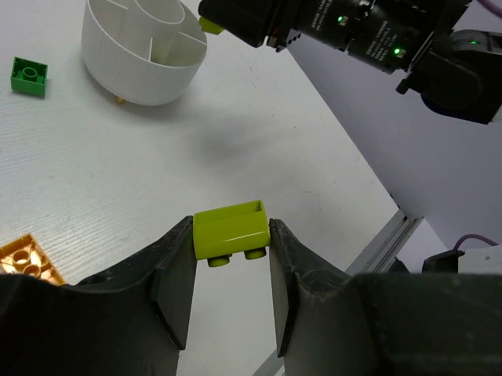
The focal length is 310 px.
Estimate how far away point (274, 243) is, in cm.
11.5
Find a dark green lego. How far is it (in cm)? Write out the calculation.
Position in the image: (28, 77)
Opposite edges: (25, 93), (32, 62)
Apparent size = √((32 − 25)² + (93 − 62)²) = 32 px
Actual size ≈ 3.8 cm
Depth = focal length × actual size / apparent size = 310 × 3.8 / 32 = 36.8 cm
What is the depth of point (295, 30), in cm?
29.9
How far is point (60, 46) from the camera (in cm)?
40.1
